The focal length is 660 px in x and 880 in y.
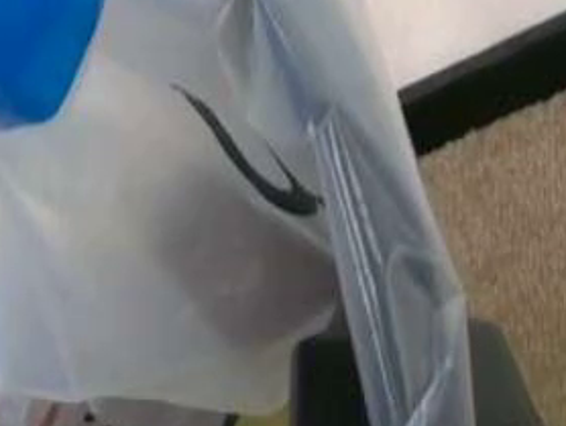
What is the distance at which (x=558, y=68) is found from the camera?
0.471 metres

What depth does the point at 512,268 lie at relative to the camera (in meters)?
0.447

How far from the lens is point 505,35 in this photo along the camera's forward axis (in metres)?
0.466

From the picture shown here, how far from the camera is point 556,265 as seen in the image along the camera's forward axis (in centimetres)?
43.2

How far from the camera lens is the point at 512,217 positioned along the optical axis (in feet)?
1.518

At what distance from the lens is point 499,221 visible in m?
0.466
